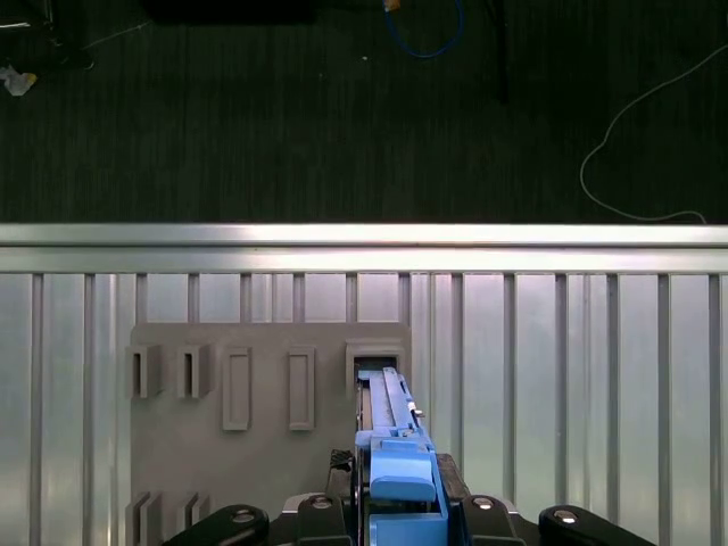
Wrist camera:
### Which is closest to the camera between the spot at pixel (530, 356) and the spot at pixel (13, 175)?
The spot at pixel (530, 356)

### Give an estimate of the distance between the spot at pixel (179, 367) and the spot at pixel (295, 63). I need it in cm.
103.7 cm

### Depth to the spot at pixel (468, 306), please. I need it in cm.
34.1 cm

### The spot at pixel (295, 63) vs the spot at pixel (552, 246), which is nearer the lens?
The spot at pixel (552, 246)

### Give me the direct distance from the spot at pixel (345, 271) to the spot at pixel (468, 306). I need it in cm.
9.7 cm

